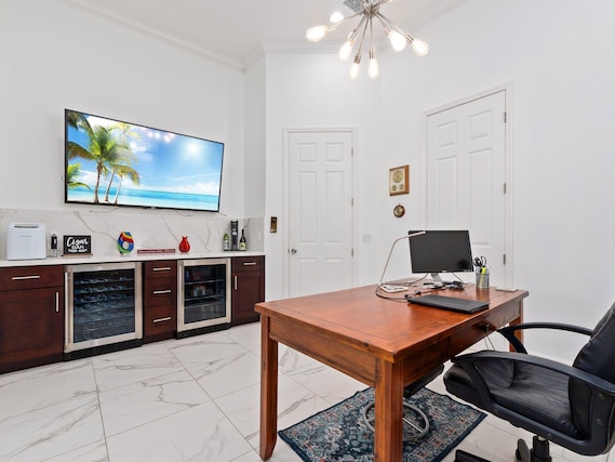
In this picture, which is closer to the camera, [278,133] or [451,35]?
[451,35]

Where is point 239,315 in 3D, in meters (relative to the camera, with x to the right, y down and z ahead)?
(-0.84, 1.05, 3.79)

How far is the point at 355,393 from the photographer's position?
220 centimetres

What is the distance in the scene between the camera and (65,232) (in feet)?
10.4

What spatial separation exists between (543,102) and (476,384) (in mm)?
2498

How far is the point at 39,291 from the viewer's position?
256cm

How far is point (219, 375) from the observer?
98.1 inches

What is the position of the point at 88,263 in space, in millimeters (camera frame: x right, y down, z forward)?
(-1994, 295, 2786)

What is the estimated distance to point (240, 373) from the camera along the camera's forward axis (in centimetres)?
254

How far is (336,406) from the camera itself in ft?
6.65

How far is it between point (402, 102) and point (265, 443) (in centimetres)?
362

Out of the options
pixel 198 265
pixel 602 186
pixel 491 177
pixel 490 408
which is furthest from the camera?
pixel 198 265

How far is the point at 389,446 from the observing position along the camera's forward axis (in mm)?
1011

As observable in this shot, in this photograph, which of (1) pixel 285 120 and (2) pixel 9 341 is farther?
(1) pixel 285 120

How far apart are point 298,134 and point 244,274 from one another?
1.92 metres

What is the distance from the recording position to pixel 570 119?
7.82 feet

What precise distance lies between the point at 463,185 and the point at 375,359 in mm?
2595

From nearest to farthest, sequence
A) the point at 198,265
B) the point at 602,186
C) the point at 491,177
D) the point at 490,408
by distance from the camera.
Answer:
1. the point at 490,408
2. the point at 602,186
3. the point at 491,177
4. the point at 198,265

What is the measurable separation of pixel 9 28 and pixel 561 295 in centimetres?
551

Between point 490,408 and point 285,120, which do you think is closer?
point 490,408

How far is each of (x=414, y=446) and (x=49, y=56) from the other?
4624 millimetres

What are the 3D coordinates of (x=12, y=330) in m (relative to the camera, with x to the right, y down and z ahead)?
(-2.35, 0.79, 2.45)

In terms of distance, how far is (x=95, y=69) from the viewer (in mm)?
3401
